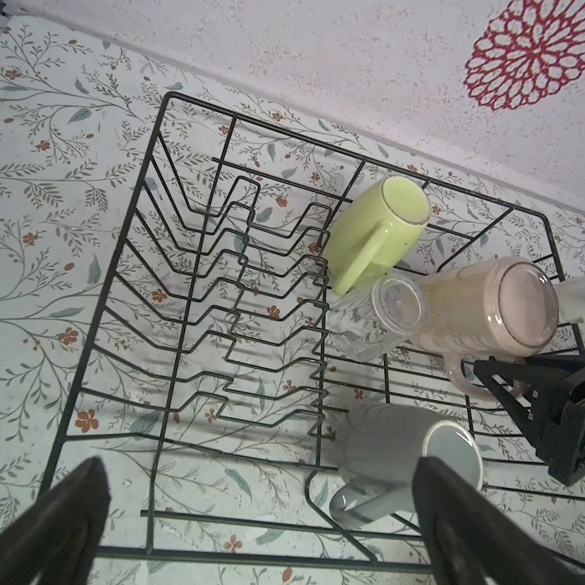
If the grey mug at (392, 433) were shoved to the left across the picture, would it head toward the edge or the middle?
The middle

Suppose the image is cut in two down the middle and only the left piece is saved. Is the grey mug at (392, 433) in the saved piece?
No

